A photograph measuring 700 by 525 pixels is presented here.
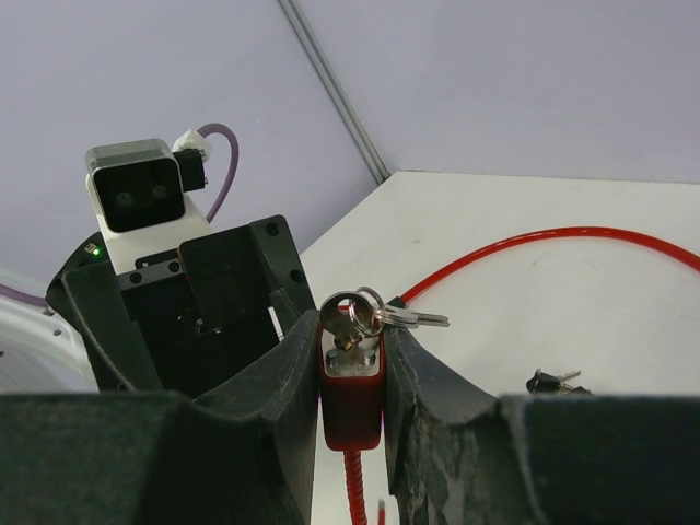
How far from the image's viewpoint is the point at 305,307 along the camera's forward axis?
216 millimetres

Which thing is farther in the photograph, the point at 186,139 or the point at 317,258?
the point at 317,258

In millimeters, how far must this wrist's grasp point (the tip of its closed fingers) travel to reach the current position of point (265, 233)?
104

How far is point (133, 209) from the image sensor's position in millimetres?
228

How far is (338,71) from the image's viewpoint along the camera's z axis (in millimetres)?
944

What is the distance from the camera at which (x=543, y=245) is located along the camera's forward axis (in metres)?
0.597

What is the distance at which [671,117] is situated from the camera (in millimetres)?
511

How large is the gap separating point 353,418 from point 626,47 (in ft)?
1.878

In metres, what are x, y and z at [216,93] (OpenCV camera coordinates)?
(-0.280, -0.353, 0.863)

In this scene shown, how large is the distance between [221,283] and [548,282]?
44.2cm

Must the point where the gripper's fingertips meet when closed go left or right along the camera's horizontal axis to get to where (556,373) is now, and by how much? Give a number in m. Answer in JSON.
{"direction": "right", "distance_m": 0.209}

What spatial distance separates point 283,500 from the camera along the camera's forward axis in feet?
0.241

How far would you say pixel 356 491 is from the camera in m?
0.142

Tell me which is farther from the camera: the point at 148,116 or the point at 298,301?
the point at 148,116

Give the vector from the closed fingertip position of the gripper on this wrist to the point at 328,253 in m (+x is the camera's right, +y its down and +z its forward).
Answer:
(-0.052, -0.048, 0.749)

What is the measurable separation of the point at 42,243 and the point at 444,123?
771 millimetres

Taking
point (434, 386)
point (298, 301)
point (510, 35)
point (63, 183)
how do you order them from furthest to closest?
point (63, 183) > point (510, 35) > point (298, 301) > point (434, 386)

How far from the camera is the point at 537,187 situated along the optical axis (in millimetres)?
708

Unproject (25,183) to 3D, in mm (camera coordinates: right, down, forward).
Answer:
(-570, -146, 735)

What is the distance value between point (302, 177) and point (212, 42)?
12.88 inches

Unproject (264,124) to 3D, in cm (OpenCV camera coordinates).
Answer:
(-19.5, -31.1, 92.7)

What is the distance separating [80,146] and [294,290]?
0.749 meters

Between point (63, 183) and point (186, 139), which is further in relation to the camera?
point (63, 183)

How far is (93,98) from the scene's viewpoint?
0.758 m

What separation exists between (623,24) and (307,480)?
0.591m

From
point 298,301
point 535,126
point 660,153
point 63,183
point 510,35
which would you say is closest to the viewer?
point 298,301

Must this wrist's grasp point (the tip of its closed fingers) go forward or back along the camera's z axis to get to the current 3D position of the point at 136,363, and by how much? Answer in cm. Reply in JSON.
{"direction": "forward", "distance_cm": 3.0}
